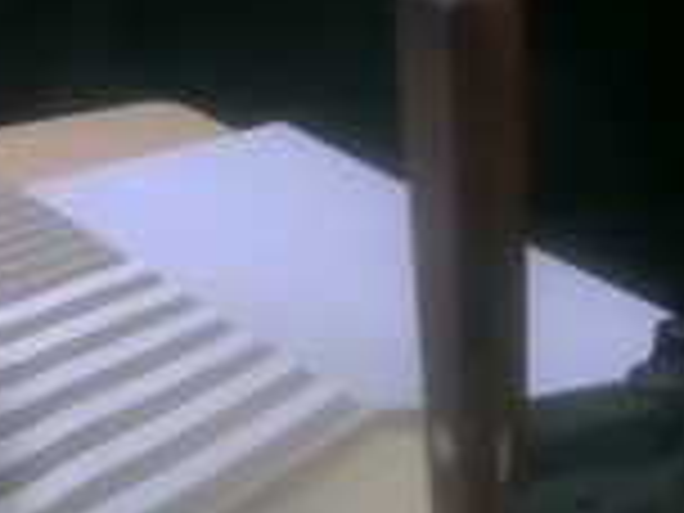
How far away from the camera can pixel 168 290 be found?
440mm

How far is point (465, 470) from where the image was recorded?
140mm

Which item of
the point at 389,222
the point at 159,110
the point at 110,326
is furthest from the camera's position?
the point at 159,110

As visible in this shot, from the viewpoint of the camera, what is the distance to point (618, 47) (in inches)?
38.28

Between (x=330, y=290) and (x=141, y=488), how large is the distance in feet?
0.58

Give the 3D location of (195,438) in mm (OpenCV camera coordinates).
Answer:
(-54, 67, 355)

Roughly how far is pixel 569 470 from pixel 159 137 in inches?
20.23

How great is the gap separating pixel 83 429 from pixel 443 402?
0.23 meters

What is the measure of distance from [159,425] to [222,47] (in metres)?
1.02

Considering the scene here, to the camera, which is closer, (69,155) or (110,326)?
(110,326)

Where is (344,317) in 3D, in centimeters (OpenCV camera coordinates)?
(0.0, 2.9, 45.9)

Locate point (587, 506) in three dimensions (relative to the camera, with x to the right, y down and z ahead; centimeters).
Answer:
(3.3, 3.5, 13.7)

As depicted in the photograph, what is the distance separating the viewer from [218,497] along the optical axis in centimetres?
33.1

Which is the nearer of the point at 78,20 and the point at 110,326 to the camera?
the point at 110,326

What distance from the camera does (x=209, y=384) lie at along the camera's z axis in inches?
15.23

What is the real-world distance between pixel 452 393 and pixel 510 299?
0.01 metres

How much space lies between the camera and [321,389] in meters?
0.40

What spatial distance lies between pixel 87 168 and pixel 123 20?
0.91m

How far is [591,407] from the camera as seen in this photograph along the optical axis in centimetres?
16.5

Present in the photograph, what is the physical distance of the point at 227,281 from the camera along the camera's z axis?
46.2 centimetres

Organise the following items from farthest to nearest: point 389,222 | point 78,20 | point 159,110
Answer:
point 78,20 → point 159,110 → point 389,222

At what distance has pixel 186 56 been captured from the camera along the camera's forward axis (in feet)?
4.47
